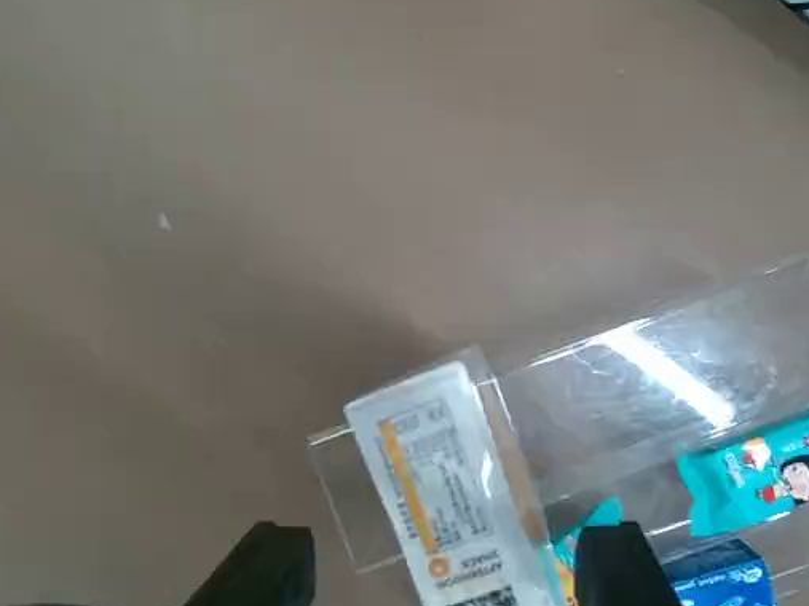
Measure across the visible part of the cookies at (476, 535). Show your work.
Actual size: about 3.4 cm
Opposite edges: (407, 563), (519, 518)
Size in the image = sqrt((519 - 407)^2 + (563 - 518)^2) = 121 px
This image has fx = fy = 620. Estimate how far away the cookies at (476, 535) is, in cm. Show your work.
Depth = focal length * actual size / size in the image = 620 * 3.4 / 121 = 17.4 cm
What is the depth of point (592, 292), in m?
0.476
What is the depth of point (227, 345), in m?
0.479
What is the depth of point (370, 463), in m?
0.171
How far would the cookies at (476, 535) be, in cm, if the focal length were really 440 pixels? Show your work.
Depth = focal length * actual size / size in the image = 440 * 3.4 / 121 = 12.4 cm
